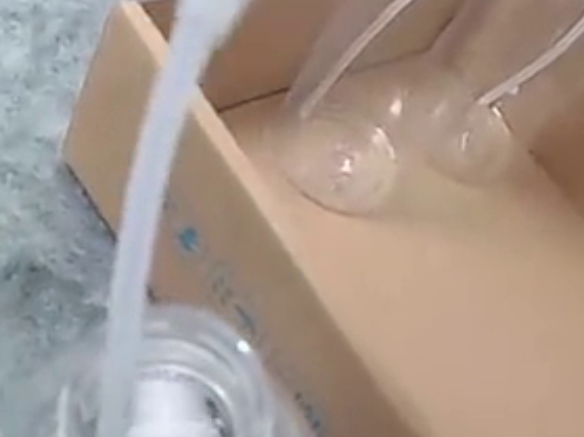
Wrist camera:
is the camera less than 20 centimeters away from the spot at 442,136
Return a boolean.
false
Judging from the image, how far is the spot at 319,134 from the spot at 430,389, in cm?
approximately 8.0 centimeters
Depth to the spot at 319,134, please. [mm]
approximately 275 millimeters
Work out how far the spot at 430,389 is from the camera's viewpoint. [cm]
approximately 24.1 centimeters
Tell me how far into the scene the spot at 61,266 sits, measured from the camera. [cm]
approximately 22.0 centimeters
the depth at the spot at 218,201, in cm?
approximately 18.8 centimeters
